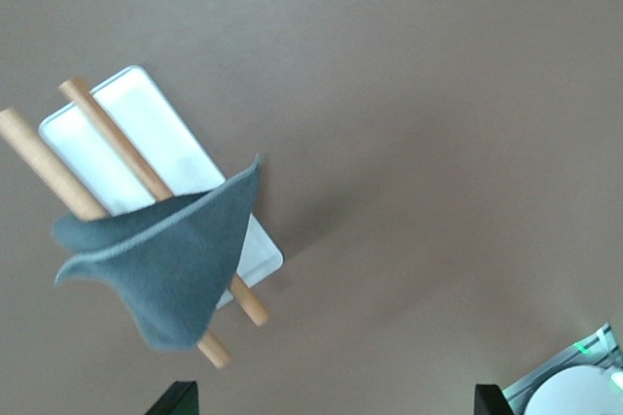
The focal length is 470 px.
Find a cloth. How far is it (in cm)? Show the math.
Pixel: (168, 253)
Edges: (152, 205), (194, 346)
Size in pixels = √((194 - 152)² + (346 - 205)²) = 147 px
Physical size ≈ 11.5 cm
Distance = focal length × physical size / size in pixels = 470 × 11.5 / 147 = 36.8 cm
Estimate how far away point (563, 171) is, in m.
0.555
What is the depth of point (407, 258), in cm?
54.2
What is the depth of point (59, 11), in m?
0.401
